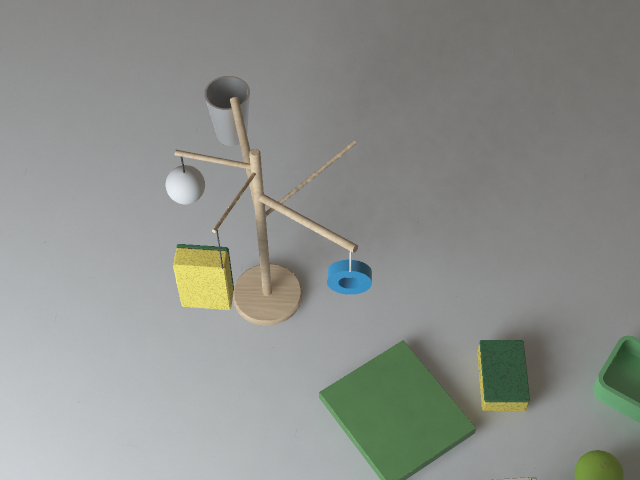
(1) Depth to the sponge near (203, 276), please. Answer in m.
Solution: I'd say 1.55 meters.
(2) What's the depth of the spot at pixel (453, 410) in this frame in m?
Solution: Somewhere near 1.68 meters.
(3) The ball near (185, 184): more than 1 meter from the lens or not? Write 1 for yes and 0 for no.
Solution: 1
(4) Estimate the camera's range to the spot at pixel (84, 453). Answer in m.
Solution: Around 1.67 meters.
